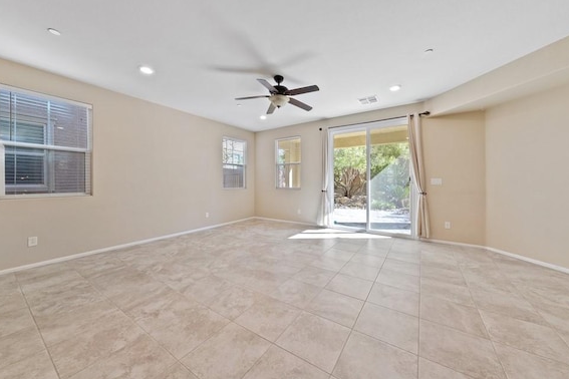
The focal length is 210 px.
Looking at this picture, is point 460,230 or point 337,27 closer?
point 337,27

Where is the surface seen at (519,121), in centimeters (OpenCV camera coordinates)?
(361, -105, 301)

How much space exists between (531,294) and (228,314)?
10.3ft

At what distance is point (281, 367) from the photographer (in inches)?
54.7

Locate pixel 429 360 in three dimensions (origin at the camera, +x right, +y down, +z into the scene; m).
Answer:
(0.99, 1.16, 1.40)

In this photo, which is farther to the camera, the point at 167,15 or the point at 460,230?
the point at 460,230

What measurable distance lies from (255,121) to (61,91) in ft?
11.1

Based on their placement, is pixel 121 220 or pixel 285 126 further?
pixel 285 126

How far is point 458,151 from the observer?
12.3ft

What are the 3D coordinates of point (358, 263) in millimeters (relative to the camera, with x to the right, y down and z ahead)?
(1109, 1080, 3050)

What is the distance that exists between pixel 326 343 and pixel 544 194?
3.74 m

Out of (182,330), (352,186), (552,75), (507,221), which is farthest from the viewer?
(352,186)

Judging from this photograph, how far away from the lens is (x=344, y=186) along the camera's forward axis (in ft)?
17.2

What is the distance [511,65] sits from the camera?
2.58 metres

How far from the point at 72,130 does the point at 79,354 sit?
3.32 m

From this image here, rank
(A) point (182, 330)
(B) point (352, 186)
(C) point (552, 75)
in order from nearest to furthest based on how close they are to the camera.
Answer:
(A) point (182, 330)
(C) point (552, 75)
(B) point (352, 186)

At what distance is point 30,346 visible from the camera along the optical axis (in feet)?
5.36

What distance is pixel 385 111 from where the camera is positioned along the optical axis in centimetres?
446

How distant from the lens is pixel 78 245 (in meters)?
3.41

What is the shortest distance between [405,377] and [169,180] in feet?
15.7

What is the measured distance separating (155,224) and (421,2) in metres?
5.19

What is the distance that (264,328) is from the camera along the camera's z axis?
5.77 feet

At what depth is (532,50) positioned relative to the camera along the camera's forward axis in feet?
7.65
